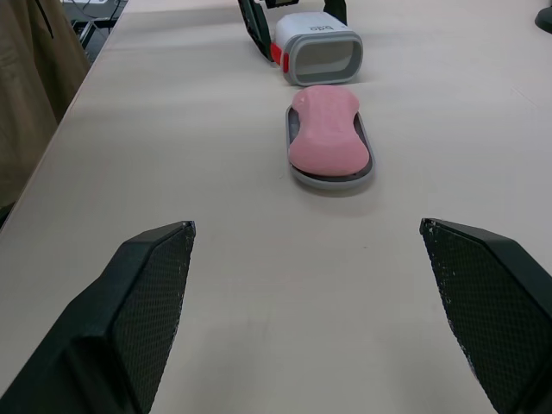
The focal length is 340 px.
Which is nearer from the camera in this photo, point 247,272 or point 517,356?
point 517,356

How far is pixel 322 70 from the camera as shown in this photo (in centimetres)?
29.8

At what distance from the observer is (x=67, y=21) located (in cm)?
64.0

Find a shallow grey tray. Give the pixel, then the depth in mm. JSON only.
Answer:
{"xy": [331, 179], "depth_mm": 205}

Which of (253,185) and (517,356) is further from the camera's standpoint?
(253,185)

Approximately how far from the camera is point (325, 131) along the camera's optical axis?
209 mm

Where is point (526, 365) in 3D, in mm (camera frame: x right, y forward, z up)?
(45, 62, -29)

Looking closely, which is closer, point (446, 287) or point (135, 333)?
point (135, 333)

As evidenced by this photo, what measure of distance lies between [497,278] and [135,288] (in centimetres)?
7.2

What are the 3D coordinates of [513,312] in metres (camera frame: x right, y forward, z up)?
(0.045, 0.065, -0.020)

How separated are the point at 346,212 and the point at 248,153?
81mm

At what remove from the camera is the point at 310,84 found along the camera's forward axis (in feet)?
0.971

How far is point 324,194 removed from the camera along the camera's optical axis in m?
0.208

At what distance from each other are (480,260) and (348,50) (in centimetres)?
25.9

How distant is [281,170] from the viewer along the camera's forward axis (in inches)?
8.80

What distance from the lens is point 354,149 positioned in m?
0.203

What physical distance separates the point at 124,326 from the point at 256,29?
32.0cm

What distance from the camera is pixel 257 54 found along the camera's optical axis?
342 millimetres
